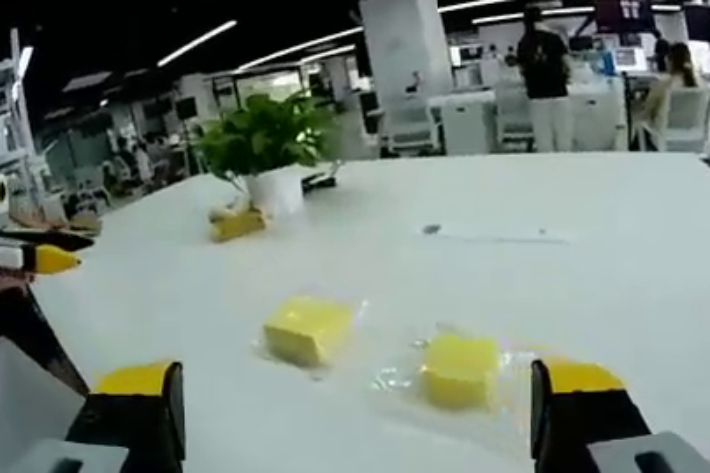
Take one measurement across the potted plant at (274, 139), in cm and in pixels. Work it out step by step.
Real size ≈ 27.9 cm
Edges: (242, 183), (307, 97)
Size in pixels = √((307 − 242)² + (183 − 97)²) = 108 px
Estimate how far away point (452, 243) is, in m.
0.629
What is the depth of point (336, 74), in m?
5.920
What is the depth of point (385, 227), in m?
0.761
